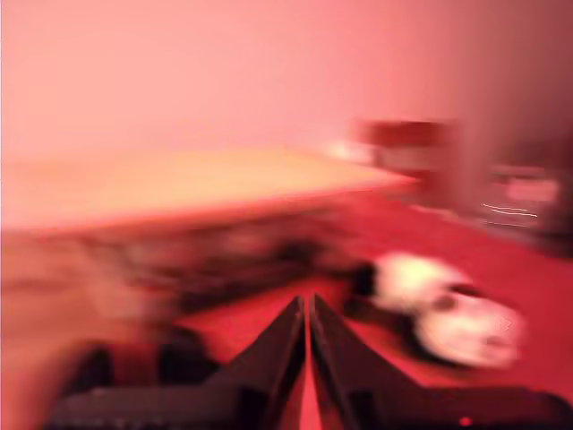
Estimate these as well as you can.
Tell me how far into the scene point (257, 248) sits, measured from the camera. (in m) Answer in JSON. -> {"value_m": 0.495}
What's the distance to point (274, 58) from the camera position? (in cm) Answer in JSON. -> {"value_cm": 81.7}
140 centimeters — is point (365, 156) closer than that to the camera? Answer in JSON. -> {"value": true}
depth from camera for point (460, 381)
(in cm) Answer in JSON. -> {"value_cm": 38.9}
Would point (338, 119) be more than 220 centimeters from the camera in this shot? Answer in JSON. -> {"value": false}
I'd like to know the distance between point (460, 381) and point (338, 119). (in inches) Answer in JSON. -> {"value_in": 27.7}
